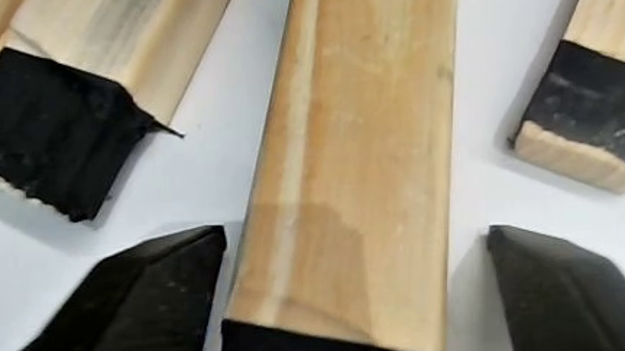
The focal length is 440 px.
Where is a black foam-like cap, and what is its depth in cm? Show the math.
Location: (54, 129)
Edges: (24, 193), (84, 73)
Span in the image = √((84 - 24)² + (193 - 73)²) = 134 px
True span ≈ 3.0 cm
Depth = focal length × true span / span in the image = 440 × 3.0 / 134 = 9.9 cm
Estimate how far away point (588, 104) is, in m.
0.100
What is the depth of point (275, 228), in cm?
8.0
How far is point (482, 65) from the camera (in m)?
0.117
